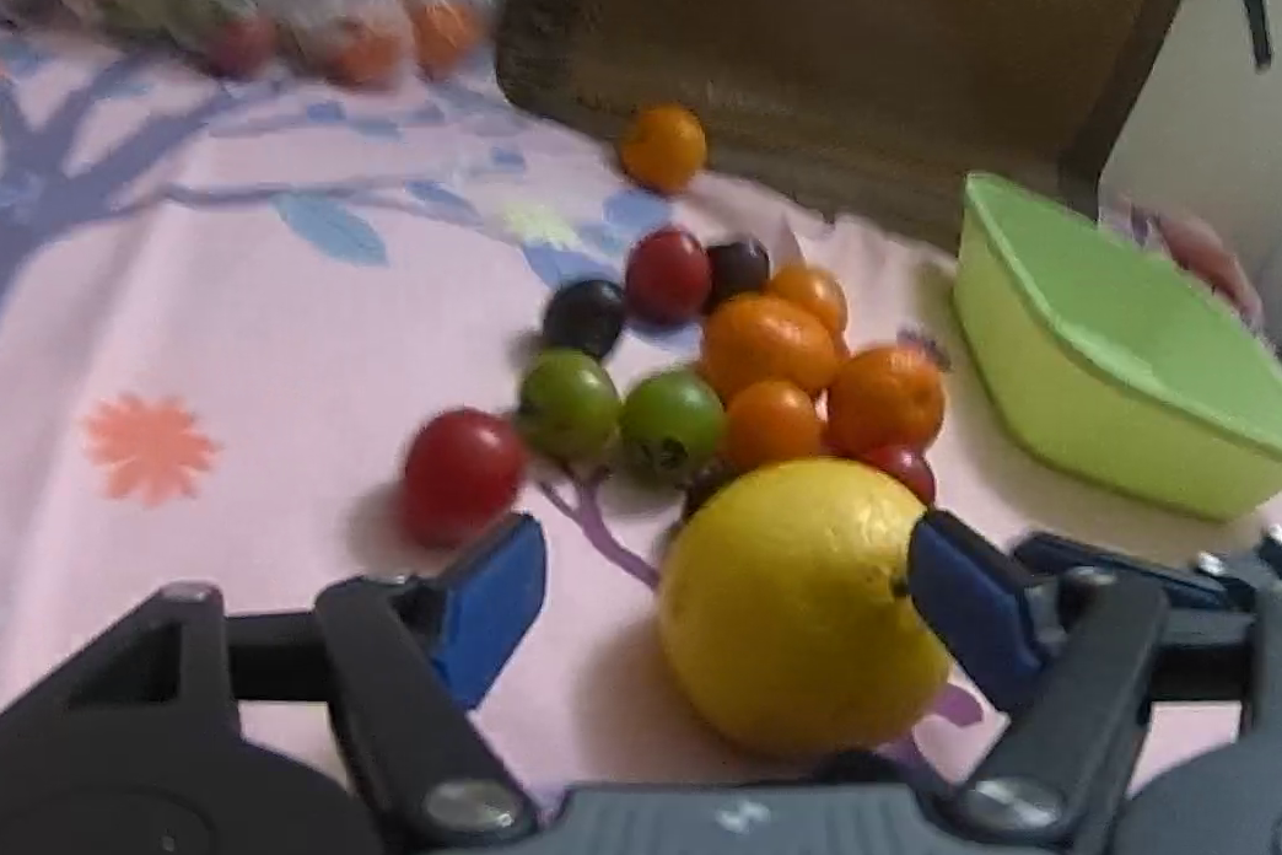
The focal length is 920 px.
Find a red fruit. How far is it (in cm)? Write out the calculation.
Position in the image: (463, 463)
Opposite edges: (404, 465), (517, 496)
Apparent size = sqrt((517 - 404)^2 + (496 - 465)^2) = 117 px
True size: about 2.5 cm
Depth = focal length * true size / apparent size = 920 * 2.5 / 117 = 19.7 cm
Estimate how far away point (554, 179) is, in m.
0.350
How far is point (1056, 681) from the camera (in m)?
0.075
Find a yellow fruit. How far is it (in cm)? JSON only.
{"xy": [791, 635], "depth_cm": 15.6}
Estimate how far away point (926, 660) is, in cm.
16.0
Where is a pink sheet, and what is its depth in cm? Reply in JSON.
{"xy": [81, 324], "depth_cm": 18.0}
